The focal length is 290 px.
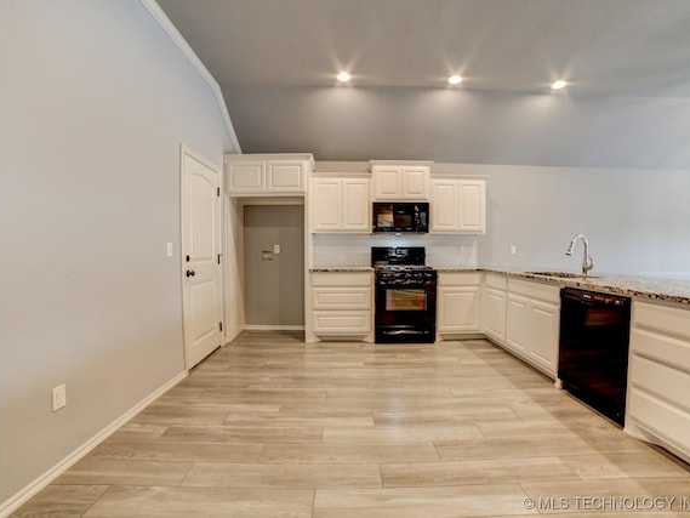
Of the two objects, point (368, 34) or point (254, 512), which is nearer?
point (254, 512)

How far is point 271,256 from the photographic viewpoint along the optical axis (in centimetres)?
425

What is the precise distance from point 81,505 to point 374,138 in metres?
4.09

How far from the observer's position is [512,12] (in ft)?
7.58

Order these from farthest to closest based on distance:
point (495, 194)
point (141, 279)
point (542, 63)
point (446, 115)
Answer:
point (495, 194) → point (446, 115) → point (542, 63) → point (141, 279)

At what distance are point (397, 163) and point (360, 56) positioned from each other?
1.31 metres

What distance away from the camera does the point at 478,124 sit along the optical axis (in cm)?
377

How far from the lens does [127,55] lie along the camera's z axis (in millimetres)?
2106

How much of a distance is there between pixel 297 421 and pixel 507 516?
4.18ft

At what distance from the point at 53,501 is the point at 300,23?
343 centimetres

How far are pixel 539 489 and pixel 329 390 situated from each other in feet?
4.95

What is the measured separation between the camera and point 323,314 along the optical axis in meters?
3.69

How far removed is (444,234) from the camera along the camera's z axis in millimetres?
4174

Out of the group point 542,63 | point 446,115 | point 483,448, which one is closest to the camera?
point 483,448

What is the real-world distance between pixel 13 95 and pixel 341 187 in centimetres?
288

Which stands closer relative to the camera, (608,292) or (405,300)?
(608,292)

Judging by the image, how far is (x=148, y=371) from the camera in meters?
2.31

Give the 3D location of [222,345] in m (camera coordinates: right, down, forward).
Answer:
(-1.46, 1.04, 3.60)

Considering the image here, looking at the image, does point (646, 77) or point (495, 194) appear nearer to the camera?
point (646, 77)

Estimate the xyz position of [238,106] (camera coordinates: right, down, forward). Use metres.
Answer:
(-1.27, -1.83, 3.58)

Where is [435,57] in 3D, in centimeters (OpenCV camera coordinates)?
(90, -197, 284)

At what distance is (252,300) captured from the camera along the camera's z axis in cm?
429

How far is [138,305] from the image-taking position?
7.31 ft
